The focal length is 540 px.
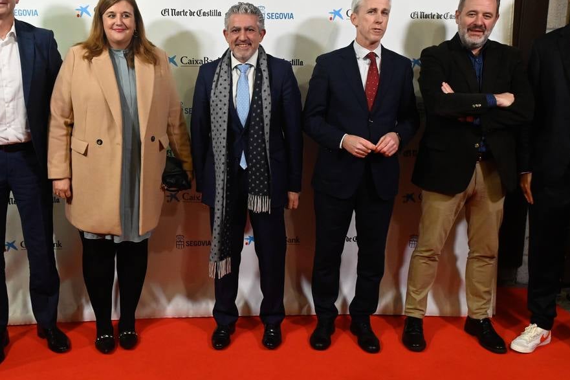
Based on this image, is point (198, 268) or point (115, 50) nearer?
point (115, 50)

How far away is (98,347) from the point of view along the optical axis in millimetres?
2862

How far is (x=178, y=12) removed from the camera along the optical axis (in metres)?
3.04

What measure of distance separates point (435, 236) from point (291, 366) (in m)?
1.03

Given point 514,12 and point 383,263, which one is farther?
point 514,12

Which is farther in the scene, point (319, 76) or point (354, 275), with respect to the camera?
point (354, 275)

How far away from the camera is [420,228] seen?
121 inches

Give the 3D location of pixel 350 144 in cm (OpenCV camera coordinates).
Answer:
(32, -23, 270)

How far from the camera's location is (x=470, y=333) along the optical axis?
3.23 m

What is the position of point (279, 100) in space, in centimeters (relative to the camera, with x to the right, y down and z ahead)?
(-3, -47, 279)

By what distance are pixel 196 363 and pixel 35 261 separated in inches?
39.0

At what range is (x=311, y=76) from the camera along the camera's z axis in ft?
10.1

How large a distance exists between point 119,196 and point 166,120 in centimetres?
47

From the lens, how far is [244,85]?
109 inches

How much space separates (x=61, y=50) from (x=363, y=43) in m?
1.72

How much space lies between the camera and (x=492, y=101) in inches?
107

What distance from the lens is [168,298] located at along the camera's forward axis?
333 centimetres

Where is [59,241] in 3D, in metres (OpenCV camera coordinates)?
(-1.37, 0.31, 3.20)

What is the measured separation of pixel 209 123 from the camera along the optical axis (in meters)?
2.83

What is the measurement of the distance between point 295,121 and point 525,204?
6.35 ft

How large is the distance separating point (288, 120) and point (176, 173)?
648 mm
